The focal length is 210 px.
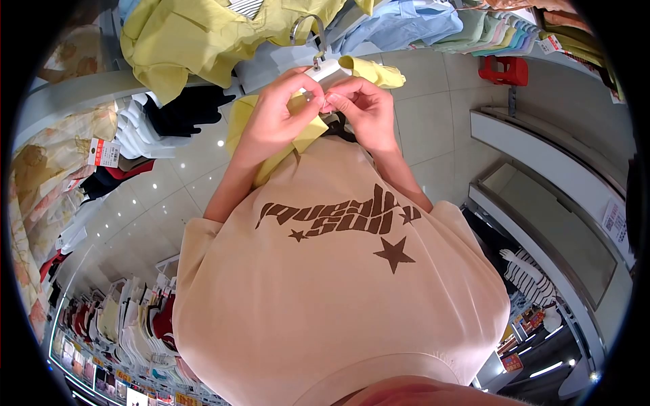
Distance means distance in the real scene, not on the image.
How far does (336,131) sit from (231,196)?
0.736 feet

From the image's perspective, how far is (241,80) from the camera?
1.073 m

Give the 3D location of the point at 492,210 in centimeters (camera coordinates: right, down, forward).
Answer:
(198.2, 4.1, 189.7)

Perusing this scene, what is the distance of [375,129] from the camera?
0.278 m

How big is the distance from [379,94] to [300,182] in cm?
17.5

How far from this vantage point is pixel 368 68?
0.310 m

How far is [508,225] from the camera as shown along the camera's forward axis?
1.605m

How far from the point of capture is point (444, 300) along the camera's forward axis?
0.554ft

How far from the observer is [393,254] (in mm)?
217

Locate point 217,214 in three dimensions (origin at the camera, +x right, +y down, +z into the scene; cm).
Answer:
(-19.2, 1.3, 32.9)

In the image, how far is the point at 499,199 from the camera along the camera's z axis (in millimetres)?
1777

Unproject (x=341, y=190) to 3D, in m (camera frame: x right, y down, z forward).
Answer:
(0.021, -0.023, 0.292)

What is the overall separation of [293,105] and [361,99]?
0.107m

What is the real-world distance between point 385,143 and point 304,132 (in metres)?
0.129

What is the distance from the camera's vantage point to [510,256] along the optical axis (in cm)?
143.1

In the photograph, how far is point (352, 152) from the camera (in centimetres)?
32.3

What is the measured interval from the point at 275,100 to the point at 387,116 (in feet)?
0.519

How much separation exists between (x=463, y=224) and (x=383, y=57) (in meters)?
1.452
